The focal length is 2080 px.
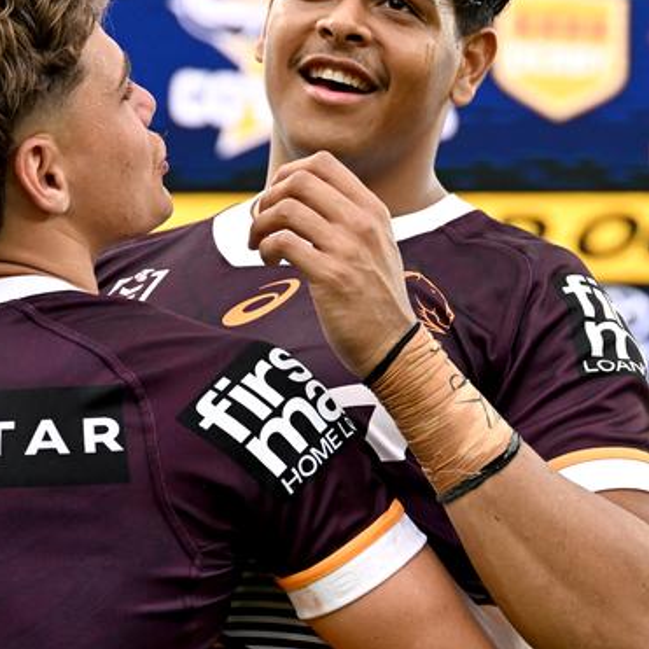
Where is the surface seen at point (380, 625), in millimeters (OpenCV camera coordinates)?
(67, 358, 2461)

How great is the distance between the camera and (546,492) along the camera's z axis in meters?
2.55

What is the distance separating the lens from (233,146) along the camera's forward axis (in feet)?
40.5

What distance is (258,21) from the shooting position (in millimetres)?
12773

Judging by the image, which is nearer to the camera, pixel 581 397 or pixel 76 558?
pixel 76 558

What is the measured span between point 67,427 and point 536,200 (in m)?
10.1

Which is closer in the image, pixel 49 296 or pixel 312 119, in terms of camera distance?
pixel 49 296

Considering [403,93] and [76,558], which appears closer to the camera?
[76,558]

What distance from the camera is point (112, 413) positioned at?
238 cm

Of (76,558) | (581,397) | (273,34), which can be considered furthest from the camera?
(273,34)

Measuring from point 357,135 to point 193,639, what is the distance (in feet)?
3.56

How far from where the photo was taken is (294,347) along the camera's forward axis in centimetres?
297

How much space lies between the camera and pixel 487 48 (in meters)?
3.54

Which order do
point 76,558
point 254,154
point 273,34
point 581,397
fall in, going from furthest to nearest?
point 254,154
point 273,34
point 581,397
point 76,558

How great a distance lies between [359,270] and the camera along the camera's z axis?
8.35ft

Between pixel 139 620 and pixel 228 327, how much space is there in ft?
2.65

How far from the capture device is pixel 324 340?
2.96m

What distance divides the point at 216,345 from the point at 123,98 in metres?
0.40

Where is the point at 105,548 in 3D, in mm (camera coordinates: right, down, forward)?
(-249, 255, 2353)

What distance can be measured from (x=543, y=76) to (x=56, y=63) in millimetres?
10386

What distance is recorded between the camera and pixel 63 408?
238cm

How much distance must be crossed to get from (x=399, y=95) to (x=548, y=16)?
32.3 feet

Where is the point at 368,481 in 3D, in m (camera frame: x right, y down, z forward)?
(0.05, 0.19, 2.52)
